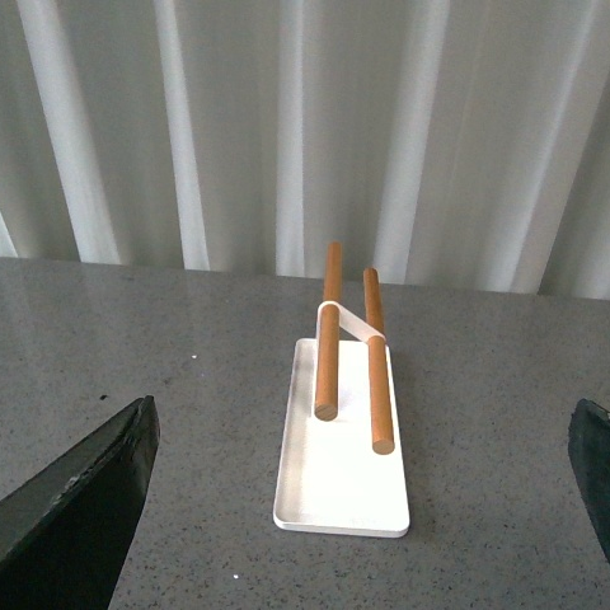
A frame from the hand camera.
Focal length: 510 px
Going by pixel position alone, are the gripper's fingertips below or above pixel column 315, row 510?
Above.
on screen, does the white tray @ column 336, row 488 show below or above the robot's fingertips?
Below.
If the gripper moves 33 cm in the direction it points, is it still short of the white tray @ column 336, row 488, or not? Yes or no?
No.
